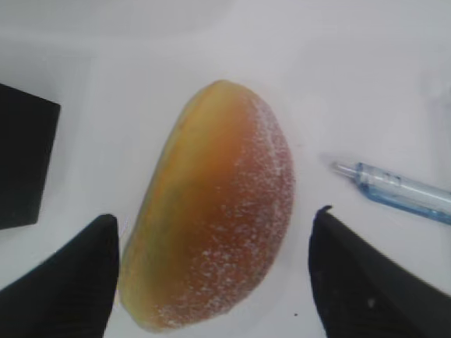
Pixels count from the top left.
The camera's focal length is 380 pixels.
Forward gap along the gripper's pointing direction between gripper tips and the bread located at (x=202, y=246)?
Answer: It's 1.9 cm.
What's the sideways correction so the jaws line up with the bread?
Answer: 0.4 cm left or so.
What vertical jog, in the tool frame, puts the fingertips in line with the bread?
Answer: Go 1.6 cm down.
